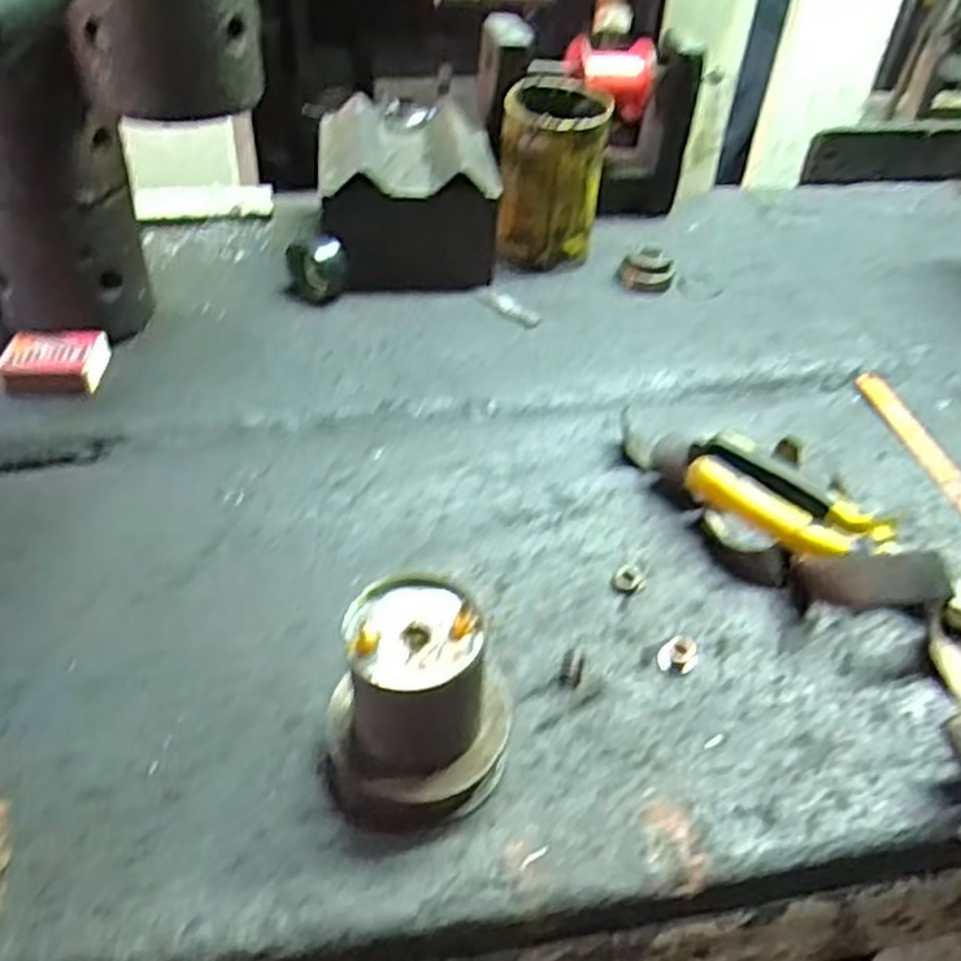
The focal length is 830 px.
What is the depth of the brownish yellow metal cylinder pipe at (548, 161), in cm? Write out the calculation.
Edge pixels: (563, 76), (530, 271)
True span ≈ 14.7 cm
Apparent span = √((563 − 530)² + (271 − 76)²) = 198 px
Distance from the camera = focal length × true span / apparent span = 830 × 14.7 / 198 = 61.6 cm
